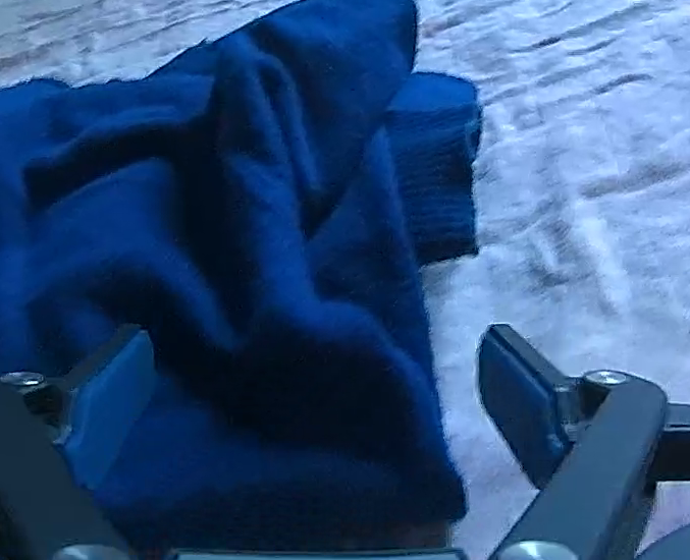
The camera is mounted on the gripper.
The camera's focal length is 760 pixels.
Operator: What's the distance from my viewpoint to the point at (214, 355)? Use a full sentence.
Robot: The point at (214, 355) is at a depth of 0.180 metres.
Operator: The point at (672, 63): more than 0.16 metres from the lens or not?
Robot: yes
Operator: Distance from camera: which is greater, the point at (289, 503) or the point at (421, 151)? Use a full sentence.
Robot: Of the point at (289, 503) and the point at (421, 151), the one sitting further away is the point at (421, 151).
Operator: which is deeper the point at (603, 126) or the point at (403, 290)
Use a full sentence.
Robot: Given the point at (603, 126) and the point at (403, 290), the farther one from the lens is the point at (603, 126).
